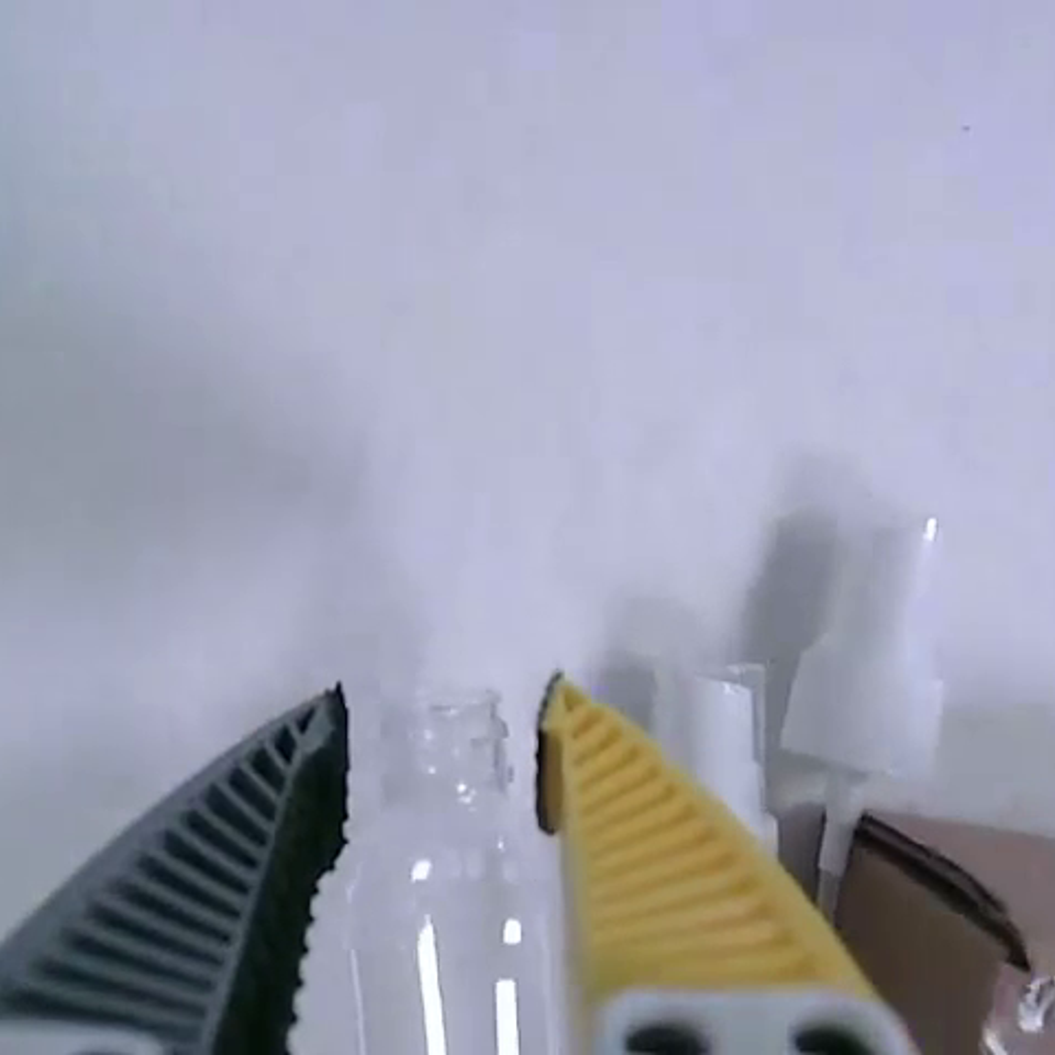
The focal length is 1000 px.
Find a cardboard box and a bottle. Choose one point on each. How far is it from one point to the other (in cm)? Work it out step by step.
Cardboard box: at (959, 913), depth ≈ 13.8 cm
Bottle: at (447, 939), depth ≈ 16.4 cm
Offset in the image plane ≈ 7.1 cm
Depth offset = 16.4 − 13.8 = 2.6 cm
Distance = √(offset in the image plane² + depth offset²) = √(7.1² + 2.6²) = 7.6 cm
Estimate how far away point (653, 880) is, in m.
0.095
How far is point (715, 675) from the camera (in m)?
0.159
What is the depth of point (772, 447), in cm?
15.5
